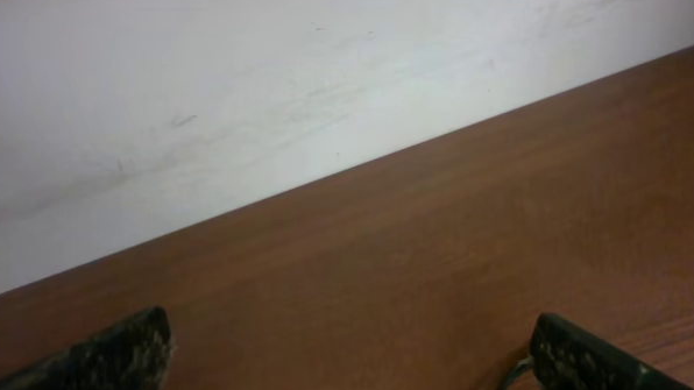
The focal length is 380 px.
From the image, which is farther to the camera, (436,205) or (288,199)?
(288,199)

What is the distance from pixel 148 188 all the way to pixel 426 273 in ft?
1.39

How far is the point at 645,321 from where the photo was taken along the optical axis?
0.35 meters

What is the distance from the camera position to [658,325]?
1.127 ft

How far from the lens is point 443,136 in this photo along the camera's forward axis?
24.86 inches

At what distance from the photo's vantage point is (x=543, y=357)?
9.0 cm

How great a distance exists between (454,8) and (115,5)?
0.41 m

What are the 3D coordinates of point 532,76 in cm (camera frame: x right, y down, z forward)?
(30.4, -19.4, 60.5)

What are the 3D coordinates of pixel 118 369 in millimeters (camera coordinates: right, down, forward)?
(-45, 34, 75)

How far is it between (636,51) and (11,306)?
3.603ft

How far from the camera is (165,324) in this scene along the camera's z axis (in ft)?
0.31

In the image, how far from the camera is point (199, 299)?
510 mm

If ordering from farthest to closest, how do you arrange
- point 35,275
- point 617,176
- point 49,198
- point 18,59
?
point 35,275
point 49,198
point 617,176
point 18,59

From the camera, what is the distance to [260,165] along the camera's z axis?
59.2cm

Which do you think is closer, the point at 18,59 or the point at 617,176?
the point at 18,59

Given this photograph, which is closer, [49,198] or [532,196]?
[532,196]

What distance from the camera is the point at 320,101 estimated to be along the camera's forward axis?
549mm

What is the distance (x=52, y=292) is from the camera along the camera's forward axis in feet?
1.95

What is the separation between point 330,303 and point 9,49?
18.00 inches

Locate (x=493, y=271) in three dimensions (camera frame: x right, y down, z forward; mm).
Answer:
(168, 88, 428)

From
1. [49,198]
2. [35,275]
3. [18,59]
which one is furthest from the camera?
[35,275]

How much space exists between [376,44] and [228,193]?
1.055ft

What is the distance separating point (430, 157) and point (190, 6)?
1.269ft
